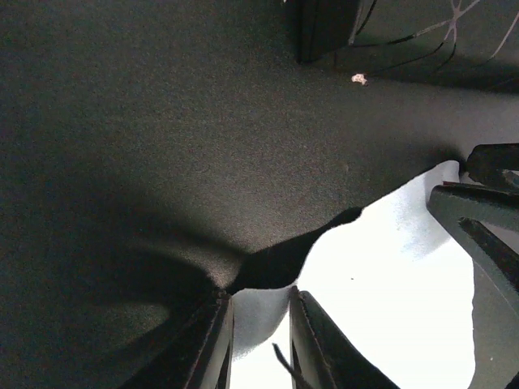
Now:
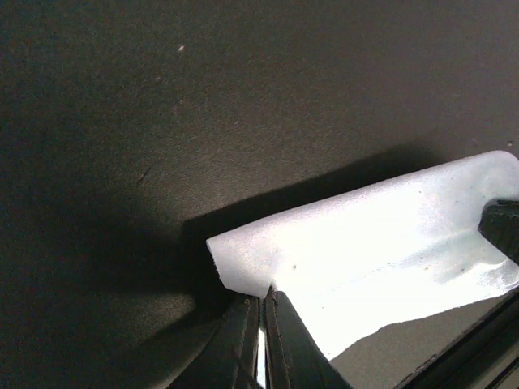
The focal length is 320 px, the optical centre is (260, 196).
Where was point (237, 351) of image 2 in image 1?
on the gripper
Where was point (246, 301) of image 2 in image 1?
on the gripper
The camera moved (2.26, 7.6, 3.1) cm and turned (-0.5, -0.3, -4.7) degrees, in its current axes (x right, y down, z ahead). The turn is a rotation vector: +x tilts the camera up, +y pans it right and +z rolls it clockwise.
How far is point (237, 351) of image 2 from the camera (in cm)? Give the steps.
In image 1: it moves with the camera, so can't triangulate
Depth by eye ≈ 5.9 cm
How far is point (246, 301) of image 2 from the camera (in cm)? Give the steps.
In image 1: it moves with the camera, so can't triangulate
Depth by eye ≈ 8.3 cm
